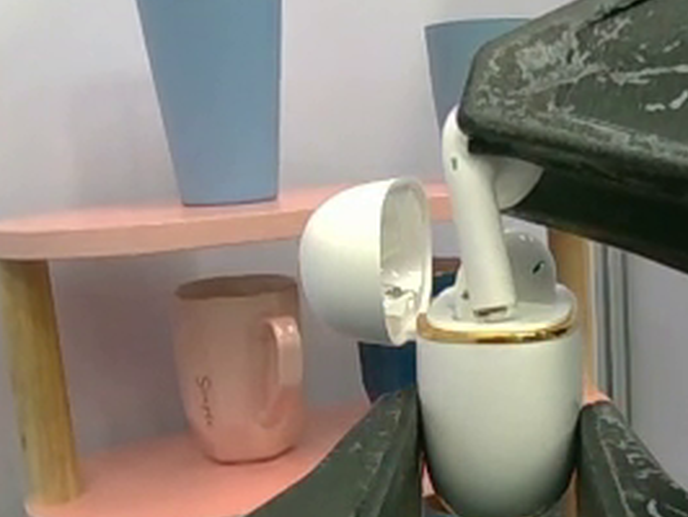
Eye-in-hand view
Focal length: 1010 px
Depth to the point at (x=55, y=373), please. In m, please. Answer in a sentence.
It's about 0.617 metres away.

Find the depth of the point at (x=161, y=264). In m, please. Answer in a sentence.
It's roughly 0.764 metres from the lens.

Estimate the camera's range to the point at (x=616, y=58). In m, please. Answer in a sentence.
I'd say 0.125 metres.

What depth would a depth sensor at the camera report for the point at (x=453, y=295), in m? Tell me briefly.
Estimated at 0.140 metres.

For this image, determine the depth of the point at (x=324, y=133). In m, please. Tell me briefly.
Estimated at 0.838 metres.

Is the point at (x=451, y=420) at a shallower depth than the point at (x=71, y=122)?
yes

